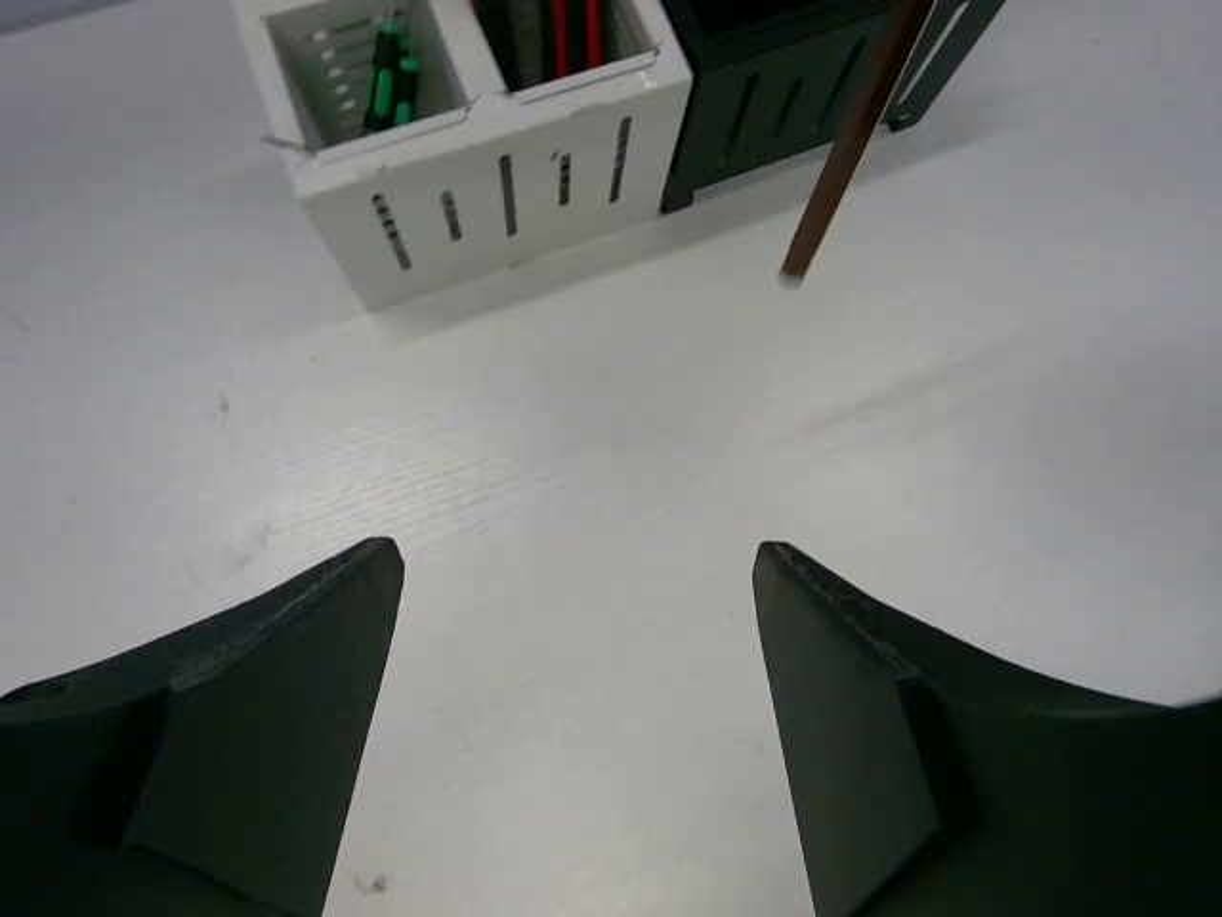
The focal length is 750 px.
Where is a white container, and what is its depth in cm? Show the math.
Position in the image: (503, 176)
Edges: (283, 153), (673, 153)
Apparent span = 673 − 283 = 390 px
Real span ≈ 19.6 cm
Distance = focal length × real span ÷ apparent span = 750 × 19.6 ÷ 390 = 37.7 cm
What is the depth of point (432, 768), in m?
0.396
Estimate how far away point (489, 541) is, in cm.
42.2
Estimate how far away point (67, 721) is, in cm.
5.9
